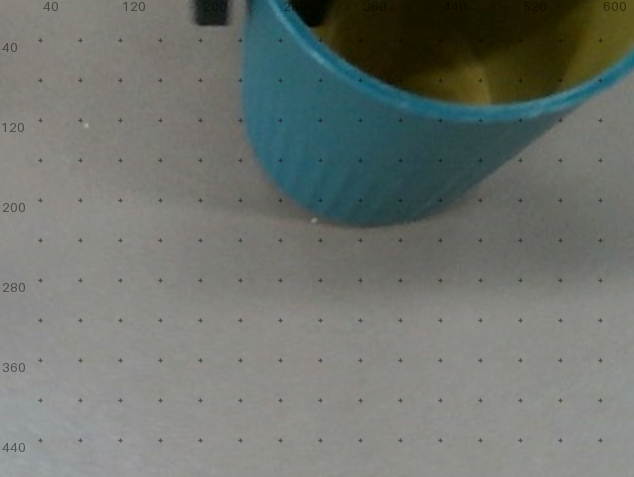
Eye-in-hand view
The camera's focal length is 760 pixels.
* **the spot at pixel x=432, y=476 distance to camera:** 8.2in
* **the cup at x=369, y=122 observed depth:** 5.8in
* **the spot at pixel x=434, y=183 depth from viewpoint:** 7.1in
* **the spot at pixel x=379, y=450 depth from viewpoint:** 8.2in
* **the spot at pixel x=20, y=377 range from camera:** 7.8in
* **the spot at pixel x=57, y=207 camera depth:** 8.3in
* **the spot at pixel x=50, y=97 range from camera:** 8.5in
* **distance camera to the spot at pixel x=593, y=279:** 8.9in
